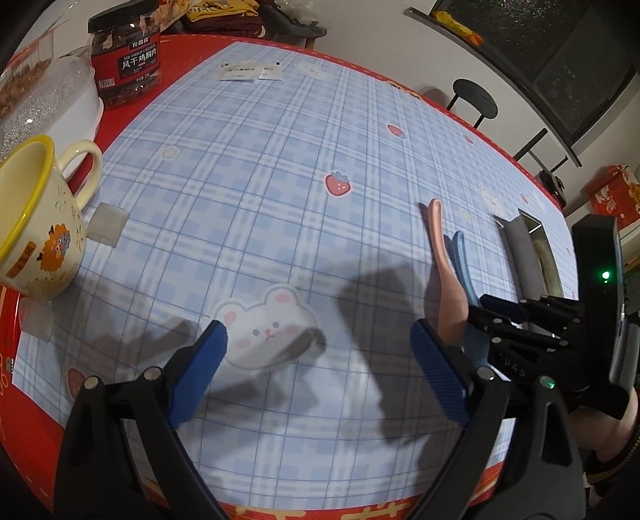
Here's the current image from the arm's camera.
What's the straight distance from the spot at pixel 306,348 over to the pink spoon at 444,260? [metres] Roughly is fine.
0.15 m
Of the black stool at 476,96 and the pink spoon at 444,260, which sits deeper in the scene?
the black stool
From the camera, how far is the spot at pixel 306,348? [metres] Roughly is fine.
0.15 m
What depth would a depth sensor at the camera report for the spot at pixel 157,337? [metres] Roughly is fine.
0.13 m
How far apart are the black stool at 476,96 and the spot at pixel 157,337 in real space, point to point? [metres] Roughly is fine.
1.28 m
